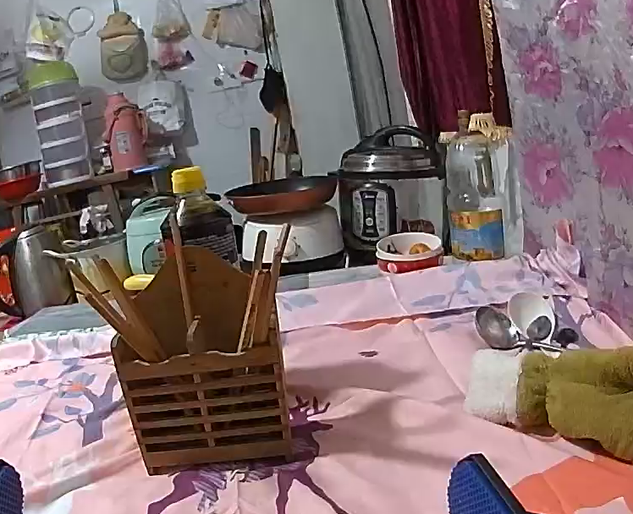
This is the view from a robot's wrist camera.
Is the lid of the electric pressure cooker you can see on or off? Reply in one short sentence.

The lid is on the pressure cooker.

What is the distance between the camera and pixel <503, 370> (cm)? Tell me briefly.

Around 45.2 cm.

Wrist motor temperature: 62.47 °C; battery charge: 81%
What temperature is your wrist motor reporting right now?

62.47 °C

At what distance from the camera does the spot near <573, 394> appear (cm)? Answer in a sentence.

I'd say 39.2 cm.

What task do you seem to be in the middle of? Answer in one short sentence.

I seem to be working at a table with kitchen utensils, perhaps tidying them, but the exact task isn't clear.

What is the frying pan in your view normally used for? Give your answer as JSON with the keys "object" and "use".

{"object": "frying pan", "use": "frying food"}

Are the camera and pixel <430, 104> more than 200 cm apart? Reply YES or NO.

NO

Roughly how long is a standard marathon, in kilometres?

About 42.2 km

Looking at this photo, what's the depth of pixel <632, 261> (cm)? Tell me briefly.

58.9 cm from the camera.

